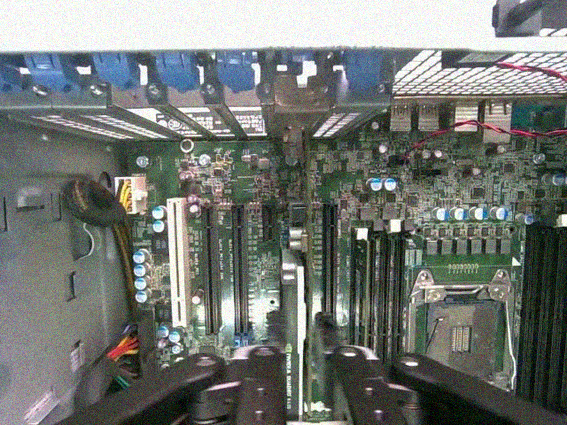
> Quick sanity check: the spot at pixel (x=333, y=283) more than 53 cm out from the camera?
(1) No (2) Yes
(1) No
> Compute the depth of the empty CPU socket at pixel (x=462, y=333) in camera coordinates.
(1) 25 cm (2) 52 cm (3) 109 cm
(1) 25 cm
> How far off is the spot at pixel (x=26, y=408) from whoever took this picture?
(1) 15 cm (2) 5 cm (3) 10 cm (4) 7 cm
(1) 15 cm
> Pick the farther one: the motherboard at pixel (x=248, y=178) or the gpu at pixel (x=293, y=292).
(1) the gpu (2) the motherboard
(2) the motherboard
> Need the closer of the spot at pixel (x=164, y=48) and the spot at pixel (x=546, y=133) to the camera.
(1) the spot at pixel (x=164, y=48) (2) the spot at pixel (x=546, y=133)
(1) the spot at pixel (x=164, y=48)
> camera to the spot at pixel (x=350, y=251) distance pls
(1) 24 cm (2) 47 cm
(1) 24 cm
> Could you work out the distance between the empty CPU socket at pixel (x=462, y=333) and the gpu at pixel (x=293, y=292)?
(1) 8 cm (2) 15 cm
(2) 15 cm
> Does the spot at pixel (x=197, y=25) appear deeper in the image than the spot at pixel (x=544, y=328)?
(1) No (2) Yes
(1) No
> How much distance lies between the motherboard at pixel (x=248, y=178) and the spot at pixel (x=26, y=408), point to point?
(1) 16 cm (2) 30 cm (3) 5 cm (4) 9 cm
(1) 16 cm
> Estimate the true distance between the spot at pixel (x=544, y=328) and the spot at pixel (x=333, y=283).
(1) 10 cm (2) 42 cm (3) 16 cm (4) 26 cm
(3) 16 cm
